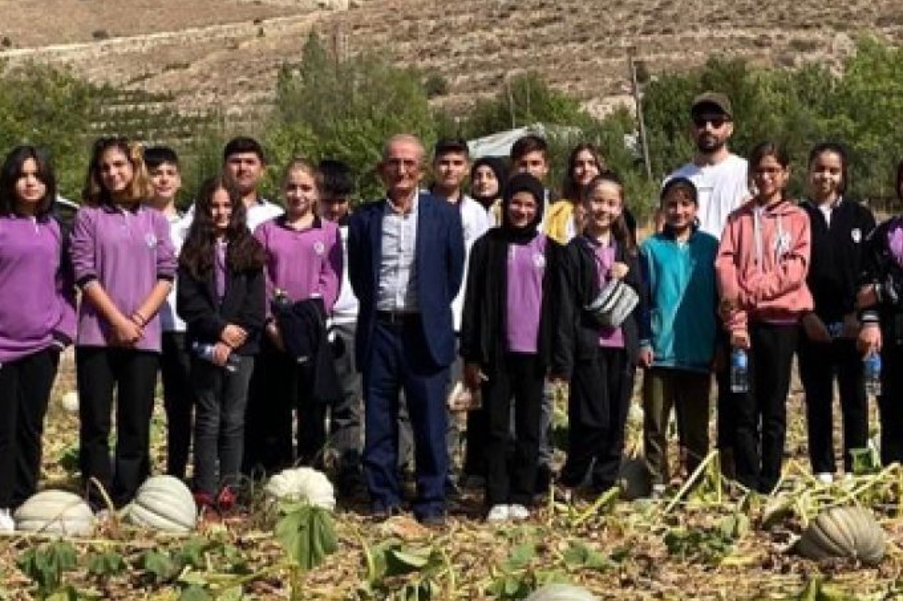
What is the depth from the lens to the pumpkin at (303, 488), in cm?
725.0
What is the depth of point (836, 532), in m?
5.984
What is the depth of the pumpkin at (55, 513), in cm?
645.7
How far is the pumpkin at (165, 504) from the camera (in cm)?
660.2
